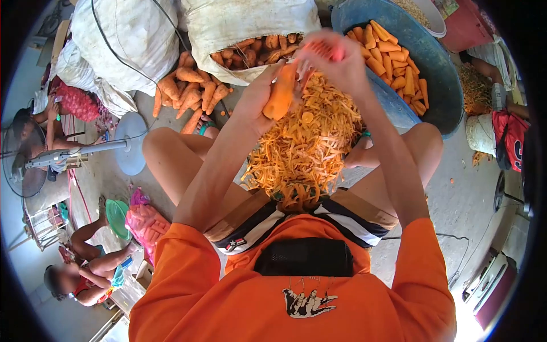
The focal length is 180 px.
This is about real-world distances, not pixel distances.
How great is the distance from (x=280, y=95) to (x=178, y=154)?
225 millimetres

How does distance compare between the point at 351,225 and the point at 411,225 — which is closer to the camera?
the point at 411,225

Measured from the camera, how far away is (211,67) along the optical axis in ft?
1.988

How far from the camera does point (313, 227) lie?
1.236 feet

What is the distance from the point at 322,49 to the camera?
229mm

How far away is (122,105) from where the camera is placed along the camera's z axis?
0.754 meters

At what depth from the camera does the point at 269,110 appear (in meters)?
0.261

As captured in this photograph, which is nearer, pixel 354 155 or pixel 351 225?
pixel 351 225

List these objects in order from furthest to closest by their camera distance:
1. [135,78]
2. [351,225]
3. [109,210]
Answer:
[109,210] → [135,78] → [351,225]

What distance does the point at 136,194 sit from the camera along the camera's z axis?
937 millimetres

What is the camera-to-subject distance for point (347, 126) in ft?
2.221

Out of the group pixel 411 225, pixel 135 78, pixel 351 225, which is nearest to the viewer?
pixel 411 225

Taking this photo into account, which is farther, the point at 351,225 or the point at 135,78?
the point at 135,78

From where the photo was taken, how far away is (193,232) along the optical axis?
0.288m

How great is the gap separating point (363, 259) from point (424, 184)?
8.88 inches

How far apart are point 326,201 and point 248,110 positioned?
0.345 metres

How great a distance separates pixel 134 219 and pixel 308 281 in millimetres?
1085

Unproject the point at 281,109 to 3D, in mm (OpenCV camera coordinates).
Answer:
(23, -96, 261)

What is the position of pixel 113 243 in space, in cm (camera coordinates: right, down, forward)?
(-155.6, 73.1, 116.1)

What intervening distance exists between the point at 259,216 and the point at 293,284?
0.216 m

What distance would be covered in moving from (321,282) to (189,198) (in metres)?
0.263

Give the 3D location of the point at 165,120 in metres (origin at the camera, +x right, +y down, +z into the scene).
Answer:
(-0.567, -0.287, 0.841)

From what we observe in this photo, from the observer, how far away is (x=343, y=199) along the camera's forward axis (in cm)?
41.4
